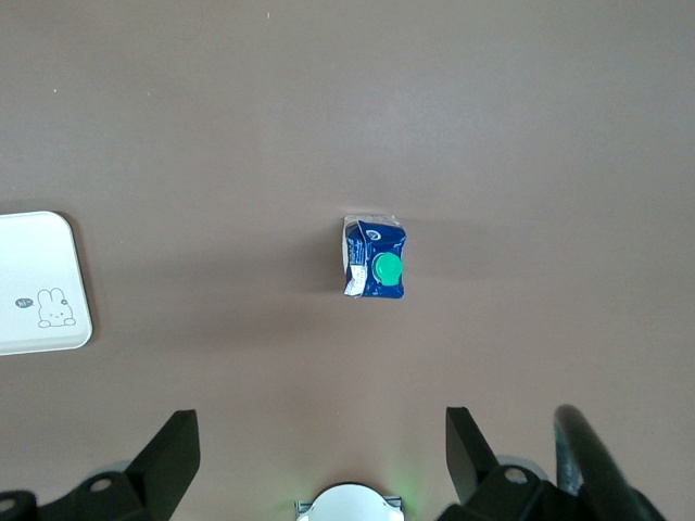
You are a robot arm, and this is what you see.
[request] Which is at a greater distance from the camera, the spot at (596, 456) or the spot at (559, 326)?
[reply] spot at (559, 326)
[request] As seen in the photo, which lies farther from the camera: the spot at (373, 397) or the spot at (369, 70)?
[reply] spot at (373, 397)
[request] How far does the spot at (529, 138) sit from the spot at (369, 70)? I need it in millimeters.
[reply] 255
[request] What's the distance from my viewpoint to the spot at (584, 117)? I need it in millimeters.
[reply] 612
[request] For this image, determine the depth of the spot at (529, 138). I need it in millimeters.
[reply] 618
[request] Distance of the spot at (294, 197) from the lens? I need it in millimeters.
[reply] 633
